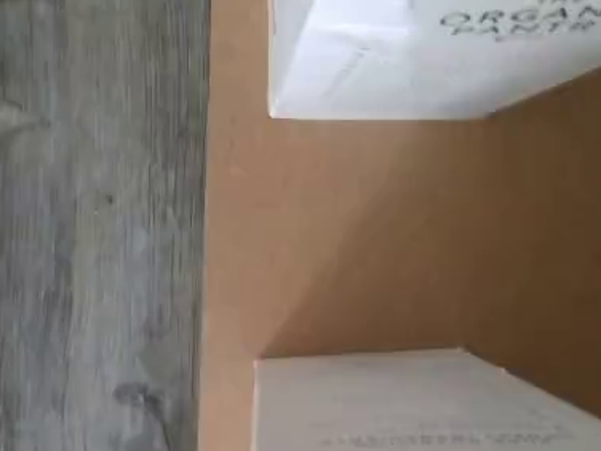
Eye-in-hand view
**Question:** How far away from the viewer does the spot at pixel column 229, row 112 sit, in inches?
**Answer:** Close to 11.7 inches.

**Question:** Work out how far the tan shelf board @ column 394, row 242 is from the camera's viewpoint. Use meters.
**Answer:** The depth is 0.300 meters.

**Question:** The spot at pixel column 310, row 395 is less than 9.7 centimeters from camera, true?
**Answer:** No.

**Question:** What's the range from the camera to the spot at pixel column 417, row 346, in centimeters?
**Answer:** Approximately 30.0 centimeters.

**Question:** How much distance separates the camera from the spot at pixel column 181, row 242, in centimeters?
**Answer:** It's 36.5 centimeters away.

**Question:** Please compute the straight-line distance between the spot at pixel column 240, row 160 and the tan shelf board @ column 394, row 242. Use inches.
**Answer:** Close to 2.1 inches.

